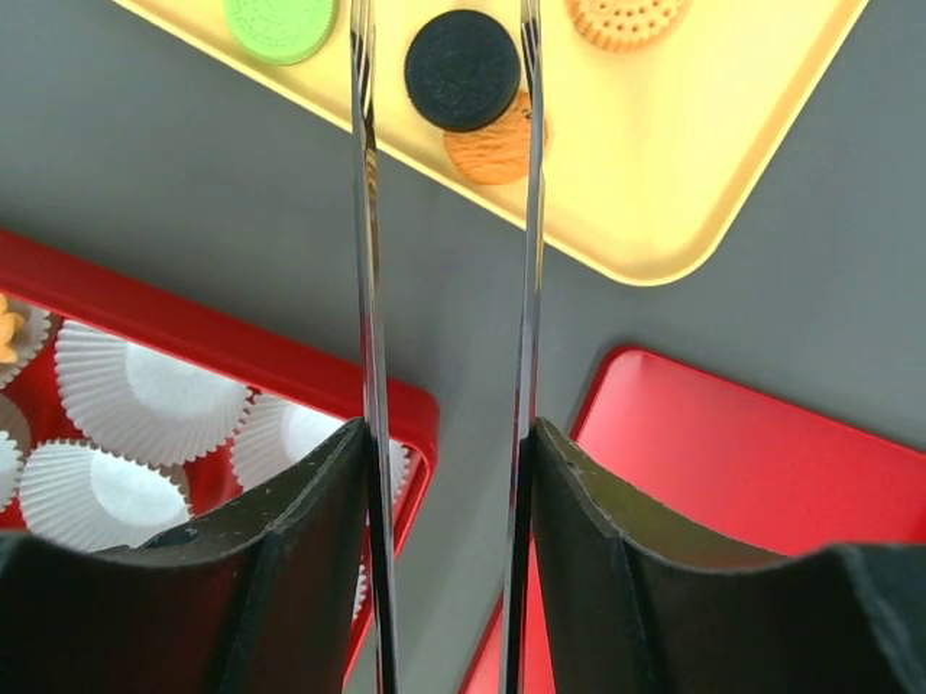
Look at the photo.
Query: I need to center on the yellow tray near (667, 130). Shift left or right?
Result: right
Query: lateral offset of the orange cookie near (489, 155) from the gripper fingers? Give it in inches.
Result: right: 0.6 in
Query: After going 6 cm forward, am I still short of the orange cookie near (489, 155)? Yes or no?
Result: yes
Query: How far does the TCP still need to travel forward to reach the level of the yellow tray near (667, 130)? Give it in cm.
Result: about 14.6 cm
